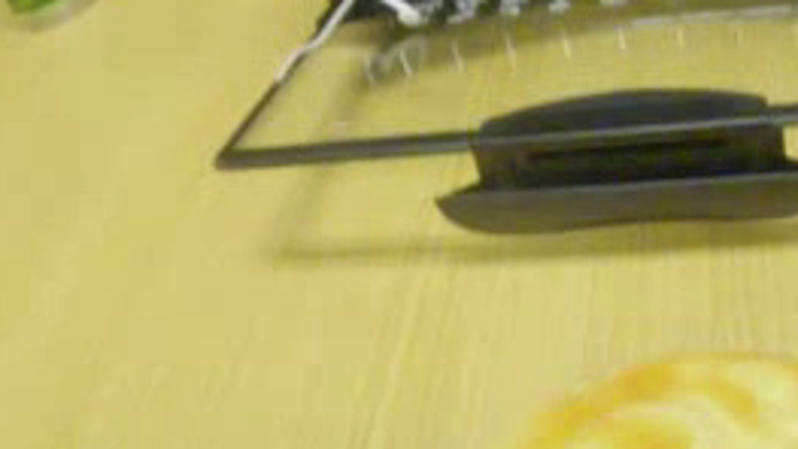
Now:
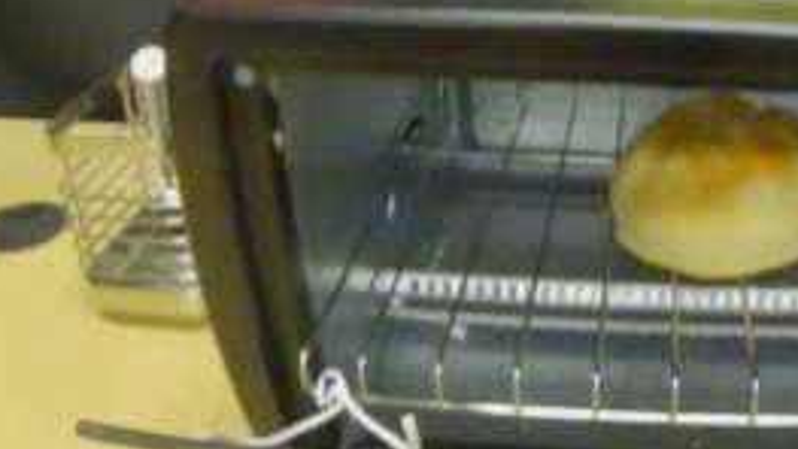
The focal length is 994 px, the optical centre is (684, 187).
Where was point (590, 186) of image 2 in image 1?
out of view
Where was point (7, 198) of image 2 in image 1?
out of view
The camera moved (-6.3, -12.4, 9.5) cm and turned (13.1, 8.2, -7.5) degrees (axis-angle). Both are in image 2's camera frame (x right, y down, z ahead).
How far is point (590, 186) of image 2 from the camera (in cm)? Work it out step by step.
In image 1: out of view, so can't triangulate
Depth by eye ~ 43.4 cm
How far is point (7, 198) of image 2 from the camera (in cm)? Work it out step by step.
In image 1: out of view, so can't triangulate
Depth by eye ~ 47.3 cm
